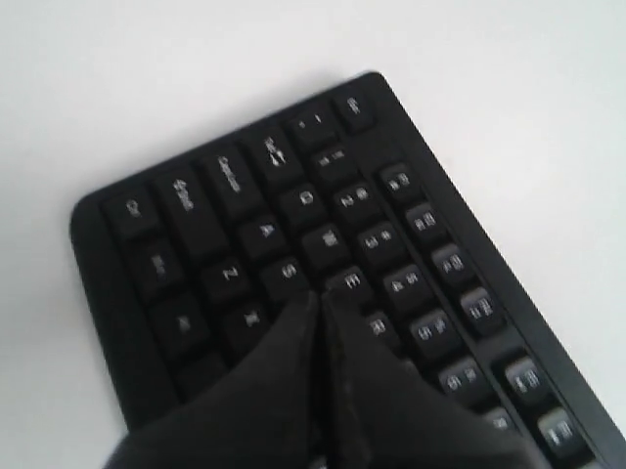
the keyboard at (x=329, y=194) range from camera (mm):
182
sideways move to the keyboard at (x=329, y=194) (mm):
6 right
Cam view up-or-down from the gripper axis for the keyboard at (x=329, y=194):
up
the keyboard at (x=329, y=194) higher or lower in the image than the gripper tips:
higher
